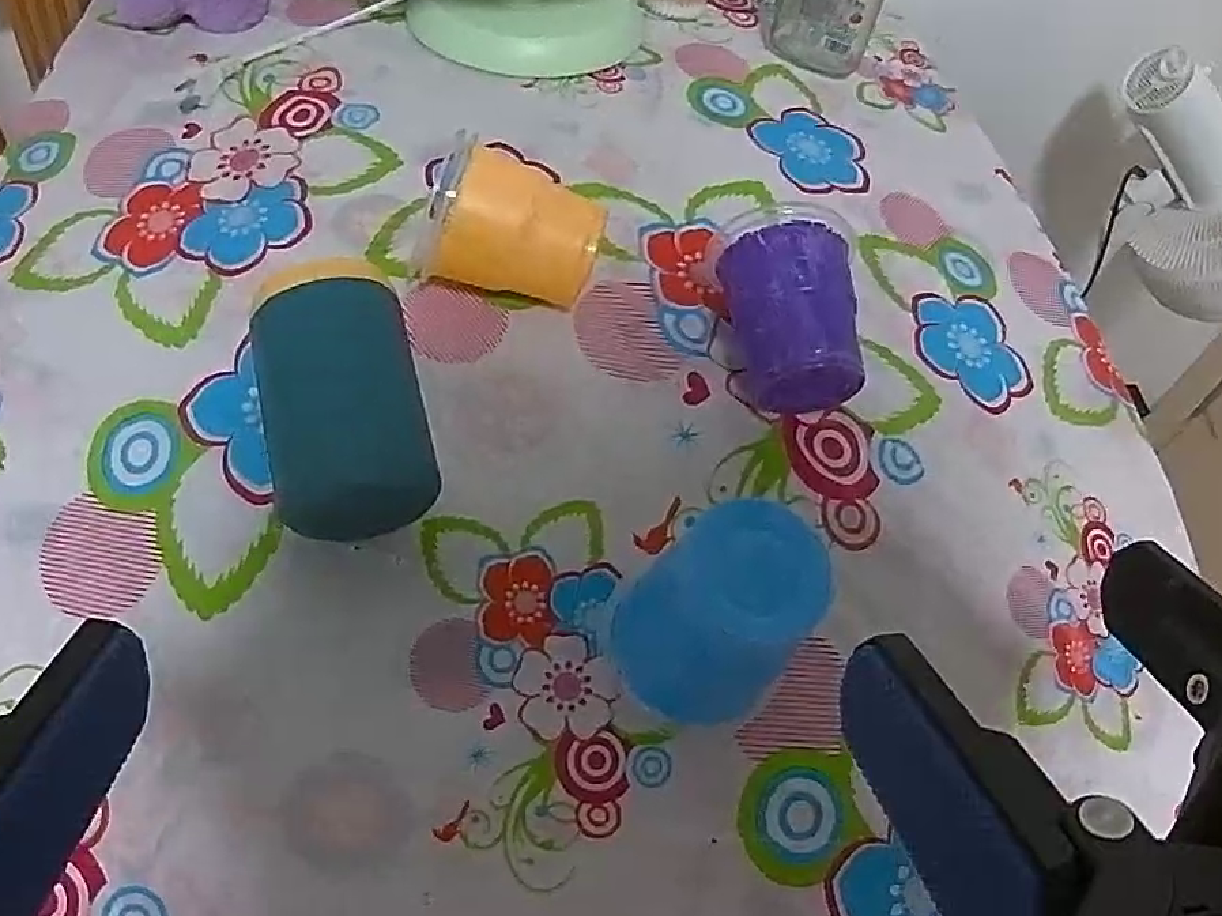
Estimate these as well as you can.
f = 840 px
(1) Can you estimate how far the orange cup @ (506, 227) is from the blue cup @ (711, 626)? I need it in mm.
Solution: Somewhere around 203 mm.
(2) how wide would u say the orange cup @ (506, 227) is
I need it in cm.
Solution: 7.9 cm, roughly.
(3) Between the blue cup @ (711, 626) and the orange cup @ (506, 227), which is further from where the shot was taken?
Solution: The more distant is the orange cup.
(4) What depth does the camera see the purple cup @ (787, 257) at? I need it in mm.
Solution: 359 mm or so.
